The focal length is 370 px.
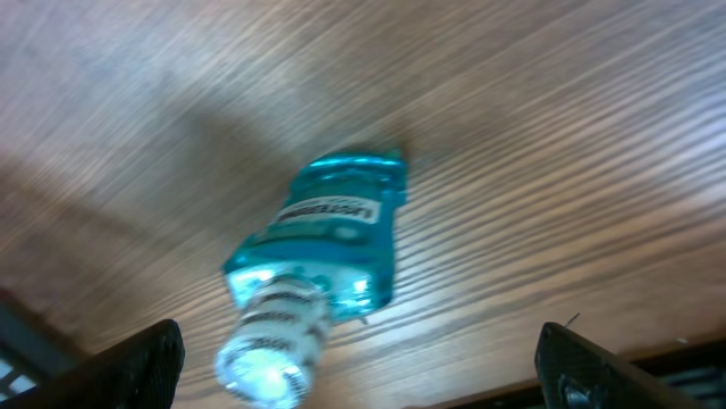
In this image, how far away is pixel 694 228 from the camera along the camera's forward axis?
0.795 feet

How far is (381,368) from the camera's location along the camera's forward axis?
348 mm

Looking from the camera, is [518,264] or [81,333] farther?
[81,333]

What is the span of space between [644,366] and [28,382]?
584 mm

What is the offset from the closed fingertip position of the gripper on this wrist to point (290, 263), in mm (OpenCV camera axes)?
(-26, -12, 48)

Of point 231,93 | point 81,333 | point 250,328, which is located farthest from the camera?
point 81,333

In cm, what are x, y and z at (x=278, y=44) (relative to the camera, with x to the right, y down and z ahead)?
(-5.3, -10.3, 23.8)

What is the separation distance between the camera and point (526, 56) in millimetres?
216

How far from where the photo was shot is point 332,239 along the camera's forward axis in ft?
0.50

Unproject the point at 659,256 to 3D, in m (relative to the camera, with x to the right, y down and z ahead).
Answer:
(0.210, 0.037, 0.254)

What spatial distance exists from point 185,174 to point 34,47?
0.14 meters

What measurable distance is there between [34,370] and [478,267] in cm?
47.4

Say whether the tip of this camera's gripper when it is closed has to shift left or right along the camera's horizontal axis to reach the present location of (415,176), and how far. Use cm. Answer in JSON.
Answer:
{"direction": "right", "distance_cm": 4.0}

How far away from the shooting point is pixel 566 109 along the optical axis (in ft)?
0.74

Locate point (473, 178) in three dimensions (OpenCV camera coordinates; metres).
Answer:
(0.079, -0.017, 0.254)

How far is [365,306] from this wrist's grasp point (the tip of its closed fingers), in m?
0.05

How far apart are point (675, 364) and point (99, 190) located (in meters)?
0.49

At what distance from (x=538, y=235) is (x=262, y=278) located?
0.20m

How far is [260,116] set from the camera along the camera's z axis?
0.856 ft

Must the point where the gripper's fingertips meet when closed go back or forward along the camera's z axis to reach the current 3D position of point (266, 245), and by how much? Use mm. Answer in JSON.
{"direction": "forward", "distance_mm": 54}

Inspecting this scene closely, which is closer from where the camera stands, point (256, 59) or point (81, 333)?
point (256, 59)

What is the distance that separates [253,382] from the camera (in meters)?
0.12

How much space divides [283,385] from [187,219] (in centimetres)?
23.6

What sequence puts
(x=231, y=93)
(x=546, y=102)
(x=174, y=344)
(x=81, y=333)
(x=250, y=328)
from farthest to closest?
(x=81, y=333) → (x=231, y=93) → (x=546, y=102) → (x=250, y=328) → (x=174, y=344)

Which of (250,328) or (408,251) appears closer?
(250,328)

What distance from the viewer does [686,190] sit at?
233 millimetres

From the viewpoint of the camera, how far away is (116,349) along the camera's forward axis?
0.07m
